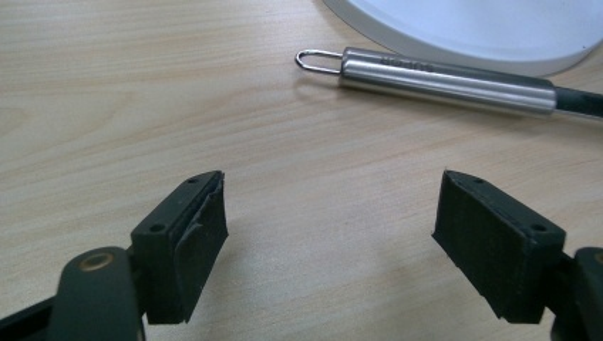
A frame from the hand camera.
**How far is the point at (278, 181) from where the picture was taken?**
about 13.0 cm

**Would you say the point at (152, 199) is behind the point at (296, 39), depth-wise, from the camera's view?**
no

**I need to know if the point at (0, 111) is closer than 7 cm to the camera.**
no

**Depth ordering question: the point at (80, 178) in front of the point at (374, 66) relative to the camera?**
yes

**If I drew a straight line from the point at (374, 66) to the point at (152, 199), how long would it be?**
about 11.7 cm

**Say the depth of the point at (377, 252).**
about 11.9 cm

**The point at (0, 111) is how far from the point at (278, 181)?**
about 12.6 cm

